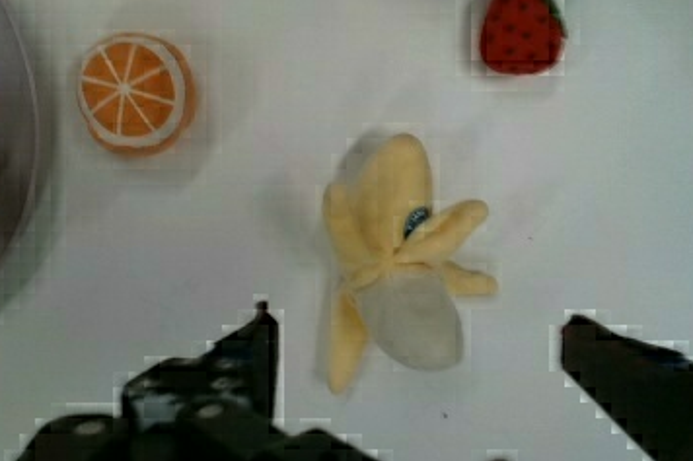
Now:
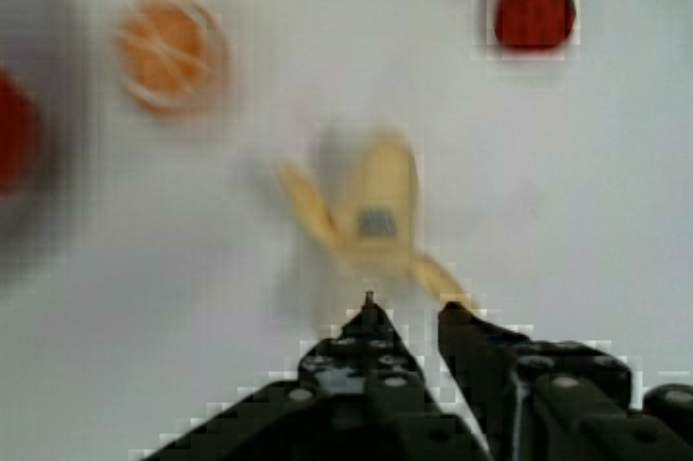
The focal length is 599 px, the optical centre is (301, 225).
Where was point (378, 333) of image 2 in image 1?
on the gripper
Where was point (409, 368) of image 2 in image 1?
on the gripper
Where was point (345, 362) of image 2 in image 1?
on the gripper
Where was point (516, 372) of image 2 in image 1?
on the gripper
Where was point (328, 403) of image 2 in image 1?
on the gripper
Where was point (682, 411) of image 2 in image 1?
on the gripper
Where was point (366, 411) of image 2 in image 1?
on the gripper
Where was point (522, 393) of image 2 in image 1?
on the gripper
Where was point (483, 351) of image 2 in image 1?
on the gripper
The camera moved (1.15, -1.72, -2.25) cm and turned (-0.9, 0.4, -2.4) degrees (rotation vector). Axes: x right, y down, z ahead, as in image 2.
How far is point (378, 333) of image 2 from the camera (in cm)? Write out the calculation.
In image 1: it moves with the camera, so can't triangulate
Estimated depth ≈ 14.3 cm
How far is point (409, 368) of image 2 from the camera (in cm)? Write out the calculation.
In image 1: it moves with the camera, so can't triangulate
Estimated depth ≈ 12.4 cm
